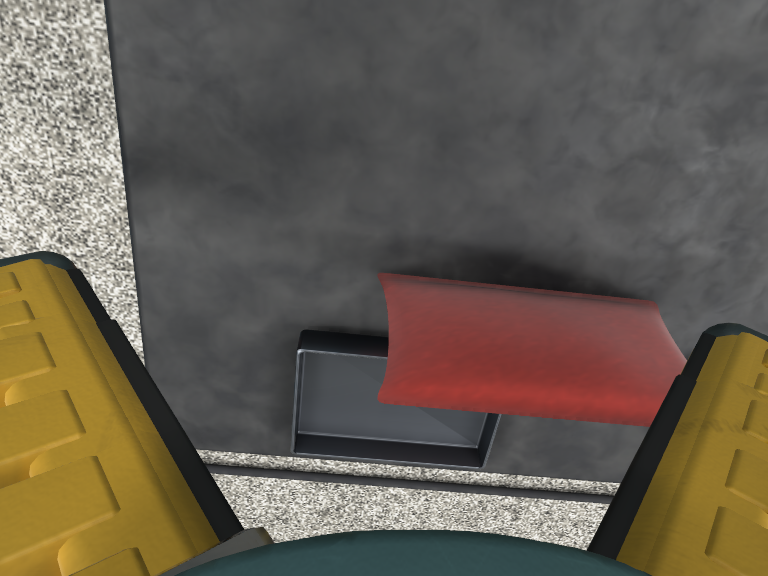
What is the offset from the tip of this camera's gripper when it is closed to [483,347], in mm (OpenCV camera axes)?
(77, 34, 353)

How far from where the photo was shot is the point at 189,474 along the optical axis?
0.229 feet

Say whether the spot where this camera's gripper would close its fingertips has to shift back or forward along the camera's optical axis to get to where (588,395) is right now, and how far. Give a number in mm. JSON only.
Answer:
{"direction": "forward", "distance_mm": 332}

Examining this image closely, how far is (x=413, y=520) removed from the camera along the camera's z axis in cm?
212.3

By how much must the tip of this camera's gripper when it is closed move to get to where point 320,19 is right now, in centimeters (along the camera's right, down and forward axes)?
(-5.0, -21.7, 33.7)

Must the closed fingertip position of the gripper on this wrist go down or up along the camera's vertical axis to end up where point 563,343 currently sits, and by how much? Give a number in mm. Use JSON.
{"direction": "down", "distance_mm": 32}

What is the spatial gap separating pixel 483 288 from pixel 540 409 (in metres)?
0.150

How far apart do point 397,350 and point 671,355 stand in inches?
9.26

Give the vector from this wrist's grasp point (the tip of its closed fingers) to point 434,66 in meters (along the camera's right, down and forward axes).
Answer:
(0.038, -0.189, 0.356)

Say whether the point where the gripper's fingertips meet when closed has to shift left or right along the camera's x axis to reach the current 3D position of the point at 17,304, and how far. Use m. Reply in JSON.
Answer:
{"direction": "left", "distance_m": 0.056}

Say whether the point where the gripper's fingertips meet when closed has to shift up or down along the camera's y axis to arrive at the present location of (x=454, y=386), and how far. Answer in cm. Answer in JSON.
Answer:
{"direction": "down", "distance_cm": 6.0}

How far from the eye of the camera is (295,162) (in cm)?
51.6

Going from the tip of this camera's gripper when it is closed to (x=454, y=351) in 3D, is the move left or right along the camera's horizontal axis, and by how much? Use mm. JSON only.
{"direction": "right", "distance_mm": 53}

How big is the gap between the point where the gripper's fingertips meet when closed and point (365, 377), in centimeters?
53.0

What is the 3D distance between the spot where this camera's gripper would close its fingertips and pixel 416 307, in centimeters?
39.8

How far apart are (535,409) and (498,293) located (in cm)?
13.8

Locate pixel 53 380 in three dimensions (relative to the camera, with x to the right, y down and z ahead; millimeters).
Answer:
(-42, 12, 77)

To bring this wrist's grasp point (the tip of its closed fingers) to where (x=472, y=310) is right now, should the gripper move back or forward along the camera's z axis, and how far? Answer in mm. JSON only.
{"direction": "forward", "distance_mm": 392}

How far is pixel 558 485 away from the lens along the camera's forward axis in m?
2.029

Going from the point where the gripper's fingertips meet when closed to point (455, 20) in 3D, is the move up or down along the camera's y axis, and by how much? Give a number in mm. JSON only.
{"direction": "up", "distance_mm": 217}
